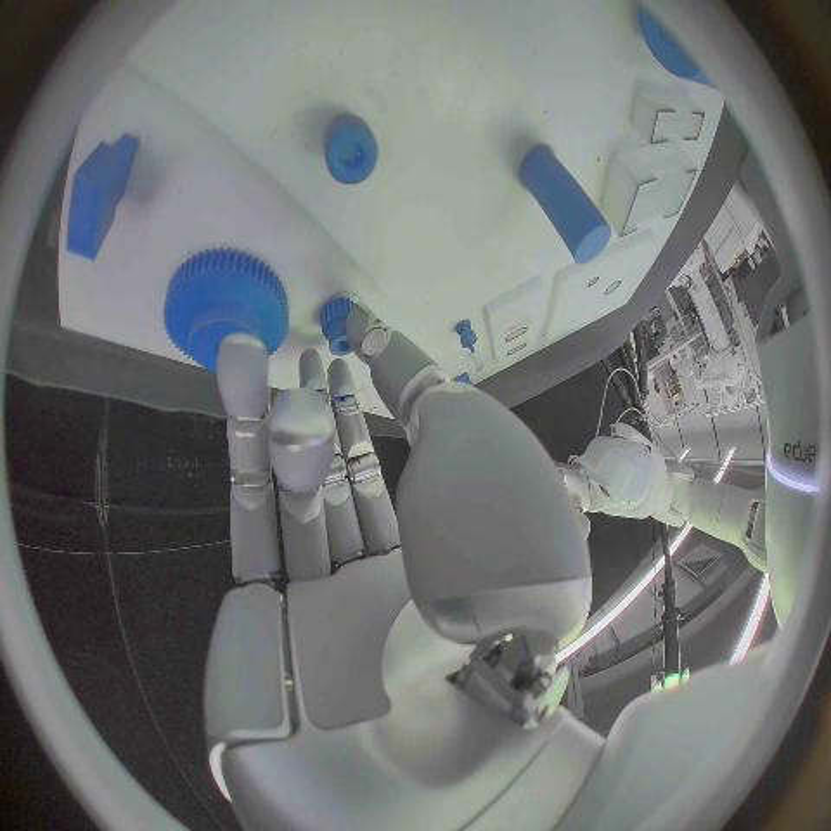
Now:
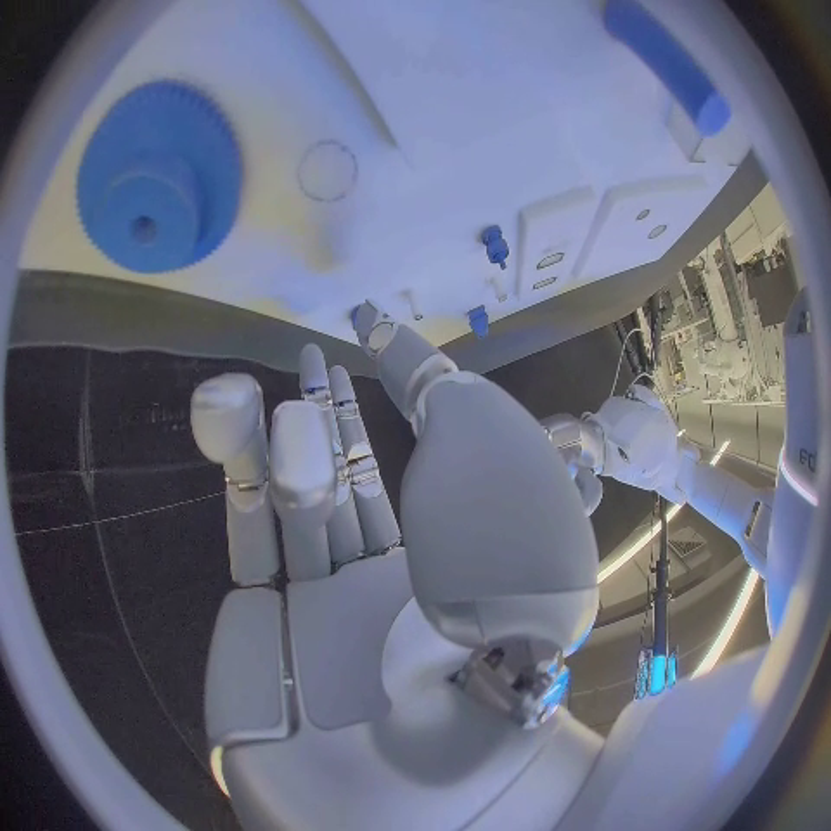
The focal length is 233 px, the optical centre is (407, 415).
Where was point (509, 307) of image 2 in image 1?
[489, 371]
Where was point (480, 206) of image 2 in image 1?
[451, 310]
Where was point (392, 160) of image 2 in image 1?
[385, 294]
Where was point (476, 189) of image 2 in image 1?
[447, 300]
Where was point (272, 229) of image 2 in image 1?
[302, 338]
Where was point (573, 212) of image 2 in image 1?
[528, 297]
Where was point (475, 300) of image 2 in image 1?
[459, 369]
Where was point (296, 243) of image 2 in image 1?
[318, 346]
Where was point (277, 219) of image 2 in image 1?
[306, 332]
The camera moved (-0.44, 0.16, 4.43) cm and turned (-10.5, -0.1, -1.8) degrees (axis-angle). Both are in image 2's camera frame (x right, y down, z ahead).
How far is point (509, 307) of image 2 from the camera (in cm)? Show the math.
In image 1: (489, 371)
Lens distortion: too large to triangulate
Depth by eye: about 24.8 cm
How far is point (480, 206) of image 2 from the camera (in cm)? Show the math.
In image 1: (451, 310)
Lens distortion: too large to triangulate
Depth by eye: about 10.3 cm
